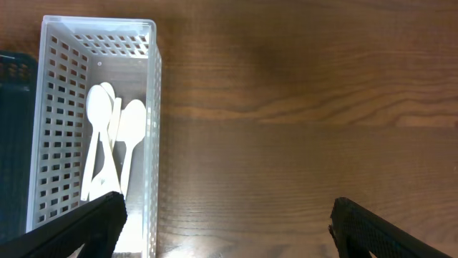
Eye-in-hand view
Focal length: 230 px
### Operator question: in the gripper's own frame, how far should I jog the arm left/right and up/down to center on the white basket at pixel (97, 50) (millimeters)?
You'd move 184 mm left and 35 mm up.

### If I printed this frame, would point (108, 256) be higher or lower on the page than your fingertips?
Point (108, 256) is lower in the frame.

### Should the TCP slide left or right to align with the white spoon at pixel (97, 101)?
Left, I think.

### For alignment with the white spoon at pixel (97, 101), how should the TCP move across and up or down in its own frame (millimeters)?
You'd move 185 mm left and 31 mm down.

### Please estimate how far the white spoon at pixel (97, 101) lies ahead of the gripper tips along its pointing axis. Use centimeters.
24.1 cm from the fingertips.

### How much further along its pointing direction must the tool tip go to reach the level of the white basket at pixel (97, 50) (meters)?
Looks like 0.268 m.

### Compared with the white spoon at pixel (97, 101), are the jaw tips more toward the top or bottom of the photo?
The jaw tips are nearer the bottom of the photo than the white spoon at pixel (97, 101).

